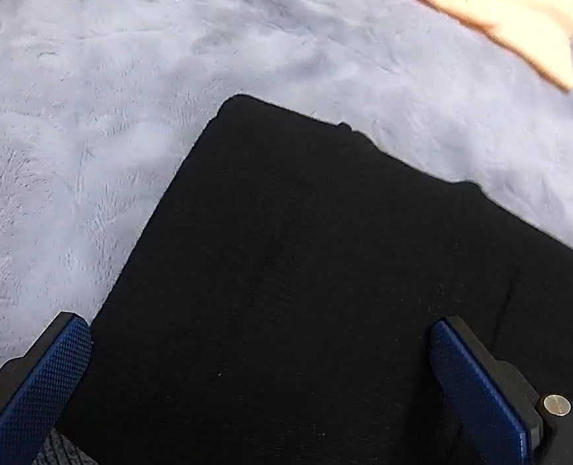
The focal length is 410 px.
Q1. Is the spot at pixel 101,83 more than 0.077m from where the picture was taken? (Y/N)
A1. Y

Q2. At which pixel can you see a lavender fleece blanket, and how far away, in meters? Answer missing if you can't see it.
A2. 24,119, 0.143m

